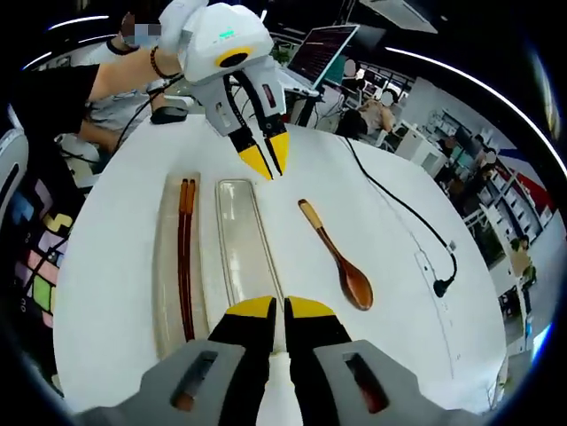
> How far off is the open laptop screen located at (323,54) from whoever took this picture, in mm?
367
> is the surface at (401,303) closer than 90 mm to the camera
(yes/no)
No
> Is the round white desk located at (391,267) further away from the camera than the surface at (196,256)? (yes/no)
Yes
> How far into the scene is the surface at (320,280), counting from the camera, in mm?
207
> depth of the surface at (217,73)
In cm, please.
12.1
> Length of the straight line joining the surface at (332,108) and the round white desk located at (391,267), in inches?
71.1
